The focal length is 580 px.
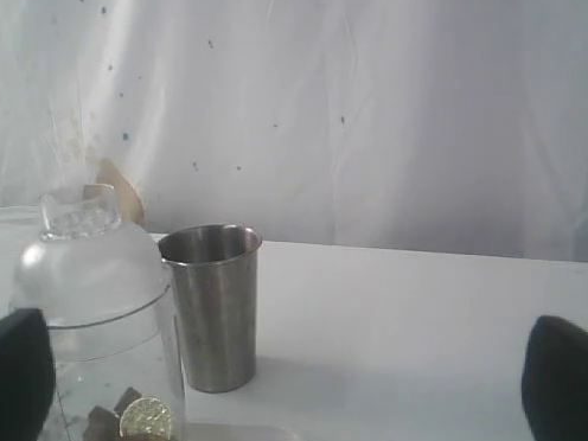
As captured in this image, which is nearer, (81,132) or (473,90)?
(473,90)

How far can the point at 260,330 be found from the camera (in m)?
0.611

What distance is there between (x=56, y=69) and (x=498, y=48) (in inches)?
25.13

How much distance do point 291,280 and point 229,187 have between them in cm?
21.4

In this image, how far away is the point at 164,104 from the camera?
2.833ft

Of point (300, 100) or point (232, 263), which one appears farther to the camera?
point (300, 100)

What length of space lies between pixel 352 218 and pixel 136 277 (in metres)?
0.552

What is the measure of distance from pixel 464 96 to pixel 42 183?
0.679 m

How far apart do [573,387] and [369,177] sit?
71.8cm

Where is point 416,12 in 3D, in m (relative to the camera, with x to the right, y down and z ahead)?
(0.153, -0.259, 0.732)

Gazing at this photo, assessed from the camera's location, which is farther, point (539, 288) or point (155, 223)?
point (155, 223)

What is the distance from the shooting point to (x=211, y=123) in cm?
85.3

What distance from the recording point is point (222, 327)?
479mm

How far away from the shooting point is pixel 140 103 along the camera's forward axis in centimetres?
87.3

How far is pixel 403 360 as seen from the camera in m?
0.539

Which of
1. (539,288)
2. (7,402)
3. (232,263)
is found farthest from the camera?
(539,288)

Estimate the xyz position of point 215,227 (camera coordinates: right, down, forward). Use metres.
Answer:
(-0.072, 0.006, 0.534)

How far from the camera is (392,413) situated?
469mm

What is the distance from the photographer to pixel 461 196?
0.789 m

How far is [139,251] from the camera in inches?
12.69

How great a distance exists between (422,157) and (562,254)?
0.222 metres

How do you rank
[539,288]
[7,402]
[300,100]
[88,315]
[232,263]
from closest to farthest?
[7,402] < [88,315] < [232,263] < [539,288] < [300,100]

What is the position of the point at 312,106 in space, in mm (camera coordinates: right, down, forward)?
(25, -158, 803)
